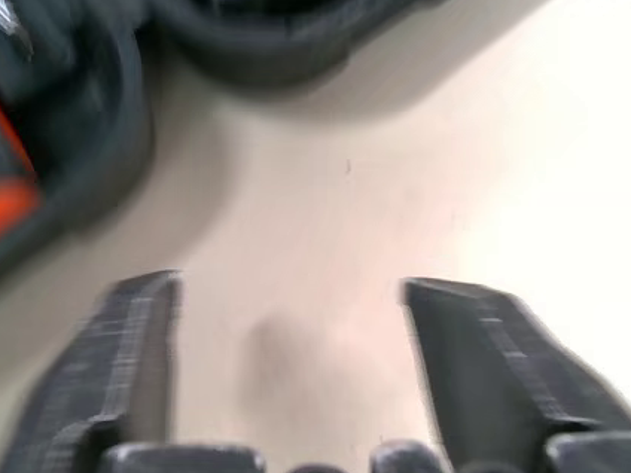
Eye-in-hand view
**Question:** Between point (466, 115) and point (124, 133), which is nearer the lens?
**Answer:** point (124, 133)

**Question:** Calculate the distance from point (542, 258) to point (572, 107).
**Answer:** Looks like 3.8 cm.

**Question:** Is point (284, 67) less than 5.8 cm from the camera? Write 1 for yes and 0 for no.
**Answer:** 0

